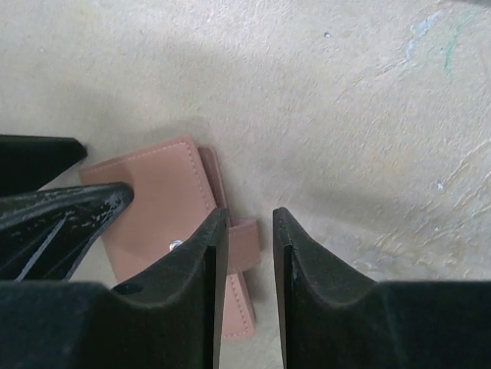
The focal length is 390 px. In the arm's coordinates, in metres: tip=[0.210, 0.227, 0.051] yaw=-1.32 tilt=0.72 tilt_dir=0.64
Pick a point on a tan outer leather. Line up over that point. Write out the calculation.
Tan outer leather: at (164, 173)
Where the gripper would land: (277, 188)
Gap right in the image ~ -0.051 m
Gap up in the image ~ 0.008 m
Image right, in the arm's axes = (cos(yaw), sin(yaw)) = (cos(-1.32), sin(-1.32)) = (0.248, -0.969)
Image up, in the arm's axes = (-sin(yaw), cos(yaw)) = (0.969, 0.248)
Move = gap right * image right + gap up * image up = -0.051 * (0.248, -0.969) + 0.008 * (0.969, 0.248) = (-0.005, 0.051) m
Goal = tip + move = (0.210, 0.227) + (-0.005, 0.051) = (0.205, 0.278) m
Length of the move = sqrt((-0.005)**2 + 0.051**2) = 0.051 m
Lined up already (within 0.02 m)? 0.051 >= 0.02, so no
